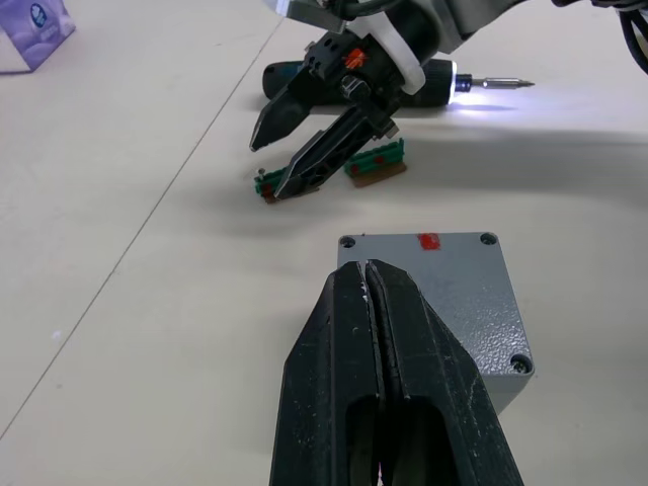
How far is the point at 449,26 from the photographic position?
22.6 centimetres

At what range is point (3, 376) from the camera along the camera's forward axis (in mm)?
240

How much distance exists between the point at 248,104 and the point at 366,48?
18.8 centimetres

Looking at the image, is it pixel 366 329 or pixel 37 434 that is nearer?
pixel 366 329

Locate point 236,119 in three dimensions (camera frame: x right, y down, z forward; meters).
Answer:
(-0.082, -0.114, 0.369)

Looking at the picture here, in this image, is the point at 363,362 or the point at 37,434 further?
the point at 37,434

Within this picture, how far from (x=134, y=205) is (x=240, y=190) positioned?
0.091m

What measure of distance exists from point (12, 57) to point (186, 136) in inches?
11.95

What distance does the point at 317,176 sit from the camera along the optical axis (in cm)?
25.3

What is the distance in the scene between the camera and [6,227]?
0.324 metres

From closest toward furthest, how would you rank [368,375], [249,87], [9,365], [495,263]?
[368,375] < [495,263] < [9,365] < [249,87]

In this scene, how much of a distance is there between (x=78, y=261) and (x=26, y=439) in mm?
123

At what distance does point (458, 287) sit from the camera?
0.543 ft

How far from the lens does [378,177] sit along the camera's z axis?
0.958ft

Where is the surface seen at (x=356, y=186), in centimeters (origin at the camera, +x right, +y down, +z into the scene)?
(2.4, -4.1, 29.1)

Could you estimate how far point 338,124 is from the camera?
0.803 feet

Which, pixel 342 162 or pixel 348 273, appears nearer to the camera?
pixel 348 273

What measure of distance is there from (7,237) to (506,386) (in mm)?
371

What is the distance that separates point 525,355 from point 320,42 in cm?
20.6

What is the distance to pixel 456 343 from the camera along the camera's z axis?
65 millimetres

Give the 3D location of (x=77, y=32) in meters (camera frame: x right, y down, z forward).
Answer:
(-0.357, -0.303, 0.563)

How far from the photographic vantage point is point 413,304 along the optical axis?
0.233 feet

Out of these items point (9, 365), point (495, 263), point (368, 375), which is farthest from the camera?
point (9, 365)
